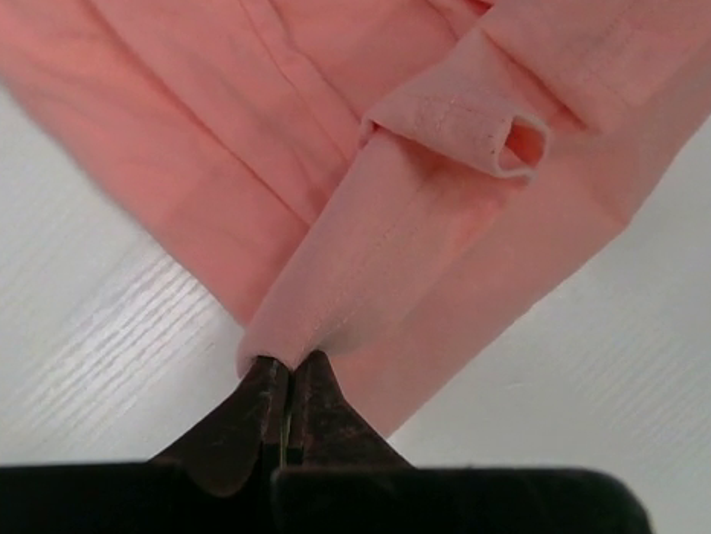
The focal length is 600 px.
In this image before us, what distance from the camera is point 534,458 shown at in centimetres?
28.5

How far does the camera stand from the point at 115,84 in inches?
9.60

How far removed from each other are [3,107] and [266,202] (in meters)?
0.12

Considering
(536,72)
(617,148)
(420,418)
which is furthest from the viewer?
(420,418)

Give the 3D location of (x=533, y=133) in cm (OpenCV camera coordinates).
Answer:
(4.6, -3.4, 15.8)

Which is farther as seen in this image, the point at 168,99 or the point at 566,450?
the point at 566,450

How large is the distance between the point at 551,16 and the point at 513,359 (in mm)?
151

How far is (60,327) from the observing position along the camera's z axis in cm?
25.1

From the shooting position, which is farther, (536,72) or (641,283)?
(641,283)

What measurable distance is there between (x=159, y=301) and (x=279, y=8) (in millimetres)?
134

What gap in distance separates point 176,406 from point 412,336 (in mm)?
112

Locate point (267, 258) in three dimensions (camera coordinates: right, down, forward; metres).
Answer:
(-0.037, -0.003, 0.253)

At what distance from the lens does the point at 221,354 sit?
0.858 feet

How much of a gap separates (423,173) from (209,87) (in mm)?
120

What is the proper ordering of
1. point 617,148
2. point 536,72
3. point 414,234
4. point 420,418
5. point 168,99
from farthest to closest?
point 420,418 > point 168,99 > point 617,148 > point 536,72 > point 414,234

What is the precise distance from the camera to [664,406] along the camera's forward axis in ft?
0.96

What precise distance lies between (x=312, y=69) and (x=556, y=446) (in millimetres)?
206

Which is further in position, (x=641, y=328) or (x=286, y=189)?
(x=641, y=328)

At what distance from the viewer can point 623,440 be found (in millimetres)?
291

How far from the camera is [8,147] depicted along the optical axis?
245 millimetres

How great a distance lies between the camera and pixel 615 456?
0.955ft

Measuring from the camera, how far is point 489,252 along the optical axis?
0.23m

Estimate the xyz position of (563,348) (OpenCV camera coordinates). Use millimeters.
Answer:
(98, 39, 285)
